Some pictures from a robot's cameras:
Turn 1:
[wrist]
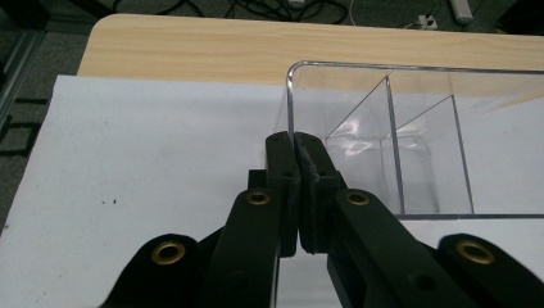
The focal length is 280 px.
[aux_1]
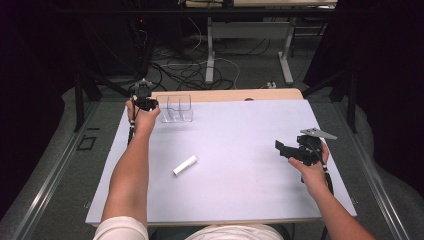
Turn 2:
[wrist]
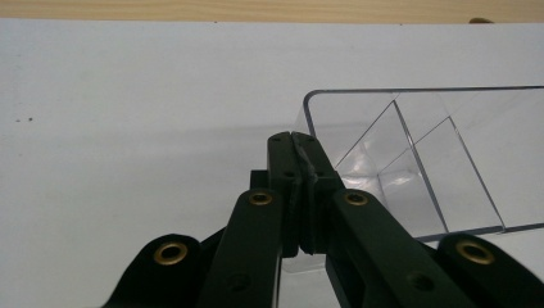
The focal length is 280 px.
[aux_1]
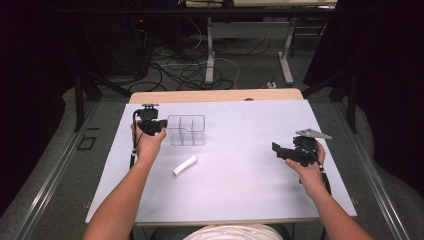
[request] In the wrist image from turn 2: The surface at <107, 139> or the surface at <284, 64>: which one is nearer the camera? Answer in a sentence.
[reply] Looking at the surface at <107, 139> and the surface at <284, 64>, the camera sits closer to the surface at <107, 139>.
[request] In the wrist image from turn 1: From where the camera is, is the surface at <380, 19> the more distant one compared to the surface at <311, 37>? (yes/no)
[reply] yes
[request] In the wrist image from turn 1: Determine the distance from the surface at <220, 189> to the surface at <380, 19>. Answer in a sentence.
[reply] The distance from the surface at <220, 189> to the surface at <380, 19> is 121.1 centimetres.
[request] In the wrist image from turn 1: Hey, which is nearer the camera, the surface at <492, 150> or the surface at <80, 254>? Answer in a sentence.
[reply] Of the two, the surface at <492, 150> and the surface at <80, 254>, the one nearest the camera is the surface at <80, 254>.
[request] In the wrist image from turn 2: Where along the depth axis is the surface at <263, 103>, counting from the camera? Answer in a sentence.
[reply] Seen from the camera, the surface at <263, 103> lies at a depth of 22.8 centimetres.
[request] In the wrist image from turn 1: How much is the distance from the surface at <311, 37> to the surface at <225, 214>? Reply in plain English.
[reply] Straight-line distance, the surface at <311, 37> to the surface at <225, 214>: 19.8 centimetres.
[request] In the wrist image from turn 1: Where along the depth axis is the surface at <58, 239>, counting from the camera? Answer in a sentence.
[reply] Relative to the camera, the surface at <58, 239> sits at a depth of 17.5 centimetres.
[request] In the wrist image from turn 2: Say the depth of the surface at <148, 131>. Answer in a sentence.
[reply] The range from the camera to the surface at <148, 131> is 20.2 centimetres.
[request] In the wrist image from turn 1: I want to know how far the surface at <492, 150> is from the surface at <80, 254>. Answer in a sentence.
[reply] In the real scene, the surface at <492, 150> and the surface at <80, 254> are separated by 31.3 centimetres, point to point.
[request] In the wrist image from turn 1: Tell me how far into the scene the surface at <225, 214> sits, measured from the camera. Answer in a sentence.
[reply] The surface at <225, 214> lies at roughly 19.0 centimetres from the camera.
